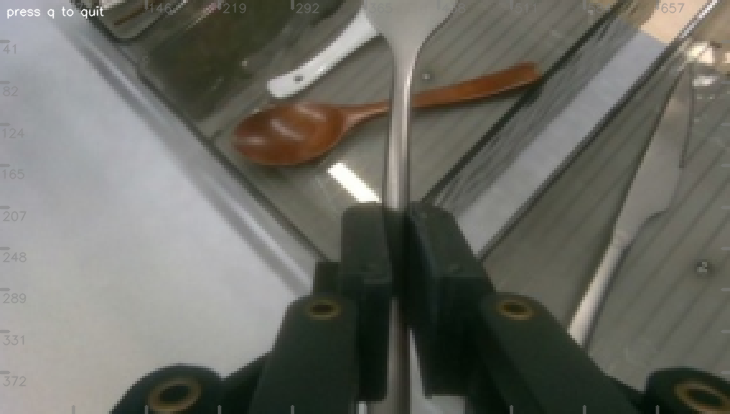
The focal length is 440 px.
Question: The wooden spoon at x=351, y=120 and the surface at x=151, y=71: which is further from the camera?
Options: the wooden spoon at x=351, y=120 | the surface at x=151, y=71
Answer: the wooden spoon at x=351, y=120

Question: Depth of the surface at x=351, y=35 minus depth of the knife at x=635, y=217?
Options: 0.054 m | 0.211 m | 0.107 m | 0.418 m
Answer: 0.054 m

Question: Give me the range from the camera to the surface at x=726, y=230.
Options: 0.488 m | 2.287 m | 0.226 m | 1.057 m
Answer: 0.226 m

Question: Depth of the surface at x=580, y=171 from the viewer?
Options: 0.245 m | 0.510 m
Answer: 0.245 m

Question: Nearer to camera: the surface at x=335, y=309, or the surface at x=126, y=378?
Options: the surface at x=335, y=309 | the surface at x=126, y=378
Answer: the surface at x=335, y=309

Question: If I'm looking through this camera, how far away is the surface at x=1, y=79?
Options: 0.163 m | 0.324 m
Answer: 0.324 m

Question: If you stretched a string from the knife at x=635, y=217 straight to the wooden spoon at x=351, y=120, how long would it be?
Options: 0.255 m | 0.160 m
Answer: 0.160 m

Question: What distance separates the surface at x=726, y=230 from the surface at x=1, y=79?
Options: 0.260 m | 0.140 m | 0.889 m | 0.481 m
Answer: 0.481 m

